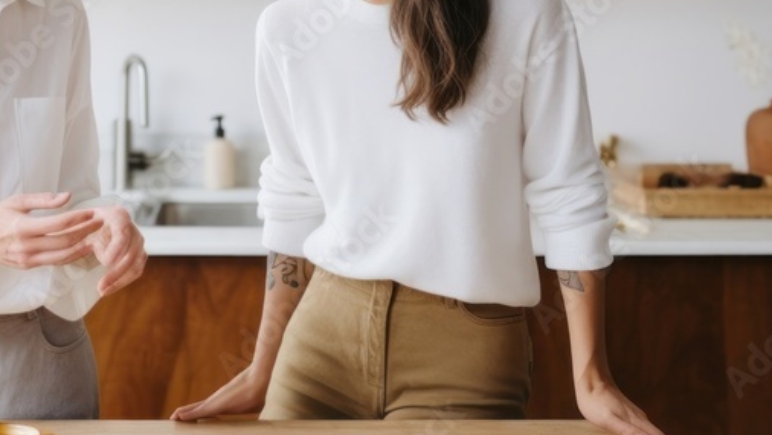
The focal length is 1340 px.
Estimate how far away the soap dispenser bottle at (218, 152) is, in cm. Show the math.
Edges: (220, 114), (220, 190)
Real size: about 19.6 cm
Size in pixels = 190 - 114 = 76 px
Depth = focal length * real size / size in pixels = 1340 * 19.6 / 76 = 345.6 cm
